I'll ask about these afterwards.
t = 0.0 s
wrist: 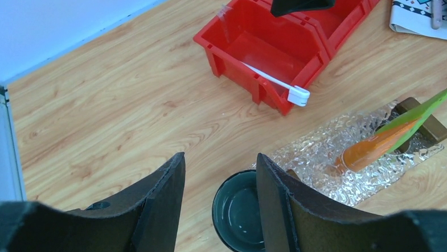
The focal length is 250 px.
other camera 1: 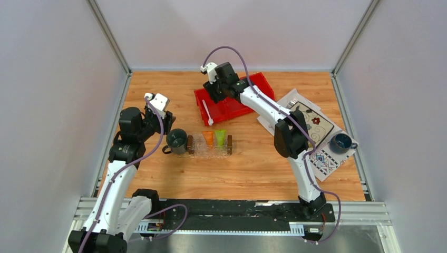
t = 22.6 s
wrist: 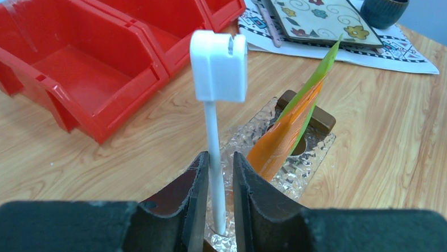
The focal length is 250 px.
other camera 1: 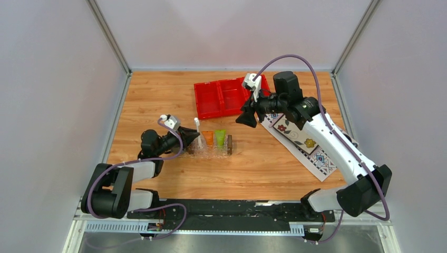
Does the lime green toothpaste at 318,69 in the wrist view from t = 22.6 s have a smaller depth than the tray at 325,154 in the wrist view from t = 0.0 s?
yes
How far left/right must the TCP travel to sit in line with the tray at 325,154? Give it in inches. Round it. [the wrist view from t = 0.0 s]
6 right
